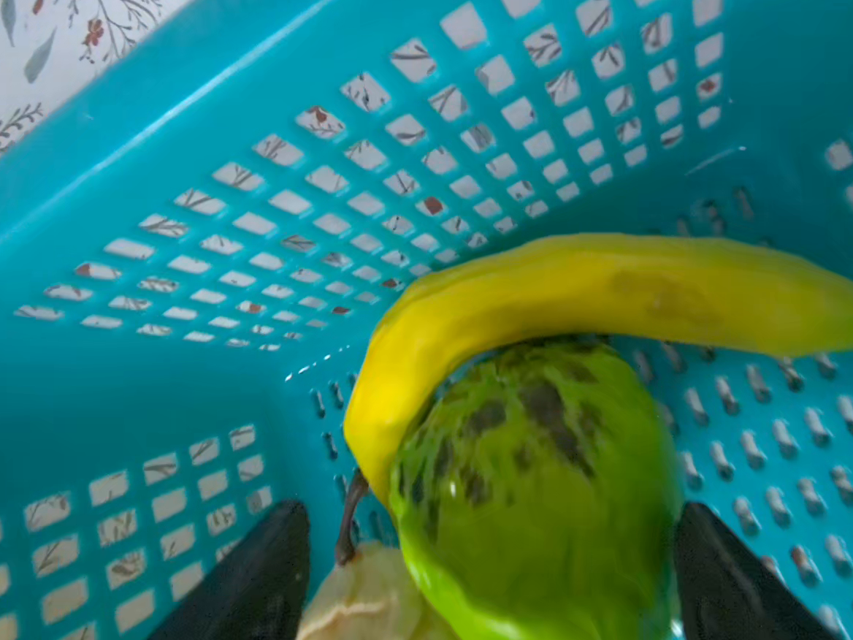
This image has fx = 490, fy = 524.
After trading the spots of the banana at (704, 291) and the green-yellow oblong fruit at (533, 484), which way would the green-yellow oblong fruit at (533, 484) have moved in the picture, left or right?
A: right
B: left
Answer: A: right
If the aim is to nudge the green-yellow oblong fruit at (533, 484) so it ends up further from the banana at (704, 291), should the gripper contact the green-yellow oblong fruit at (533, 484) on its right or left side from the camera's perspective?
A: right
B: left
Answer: A: right
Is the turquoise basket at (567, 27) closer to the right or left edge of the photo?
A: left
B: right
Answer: B: right
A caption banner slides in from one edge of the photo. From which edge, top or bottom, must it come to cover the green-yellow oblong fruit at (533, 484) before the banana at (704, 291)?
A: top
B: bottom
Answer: B: bottom
